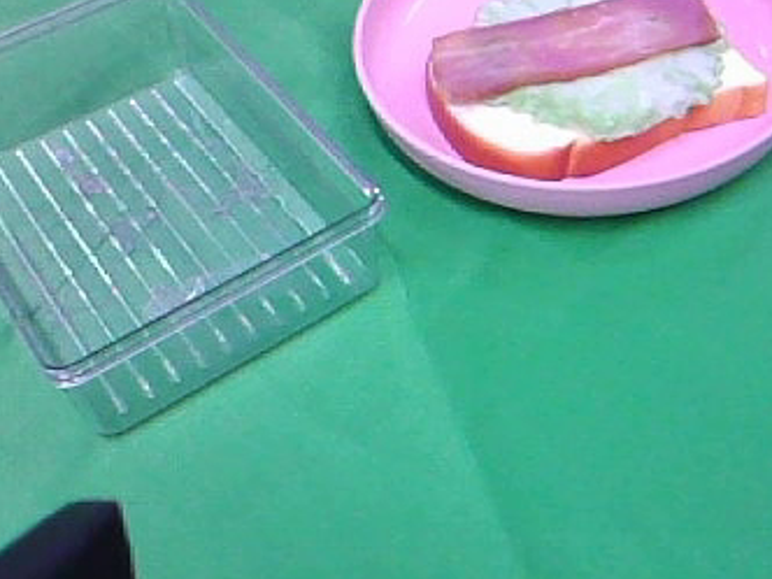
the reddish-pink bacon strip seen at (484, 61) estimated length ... 12.9cm
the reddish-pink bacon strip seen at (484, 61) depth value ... 50.8cm
